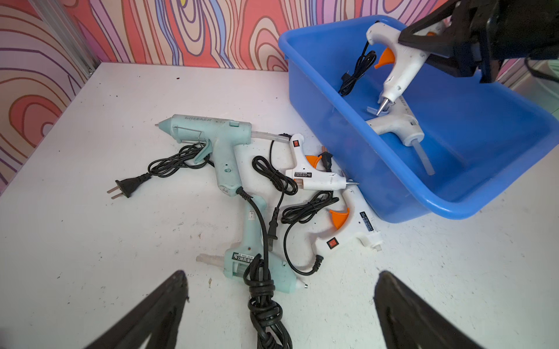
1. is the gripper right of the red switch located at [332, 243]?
no
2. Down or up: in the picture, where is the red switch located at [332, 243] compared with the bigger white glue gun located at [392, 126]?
down
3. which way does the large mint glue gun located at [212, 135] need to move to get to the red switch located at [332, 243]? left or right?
right
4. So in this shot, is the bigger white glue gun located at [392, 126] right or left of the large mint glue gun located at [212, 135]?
right
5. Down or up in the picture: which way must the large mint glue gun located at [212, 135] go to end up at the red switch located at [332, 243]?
down
